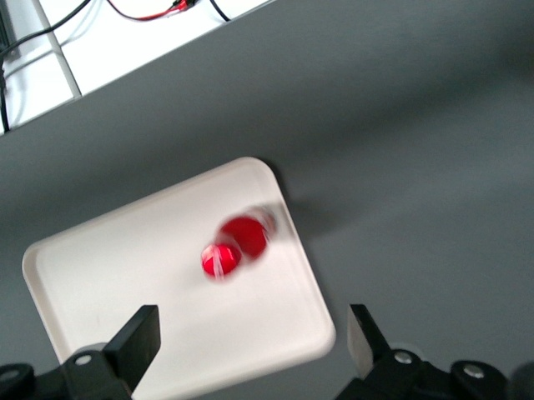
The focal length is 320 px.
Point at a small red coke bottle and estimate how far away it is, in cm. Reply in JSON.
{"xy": [239, 242], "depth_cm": 29.3}
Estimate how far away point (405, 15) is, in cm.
38.6
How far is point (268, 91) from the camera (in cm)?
40.6
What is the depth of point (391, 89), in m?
0.391
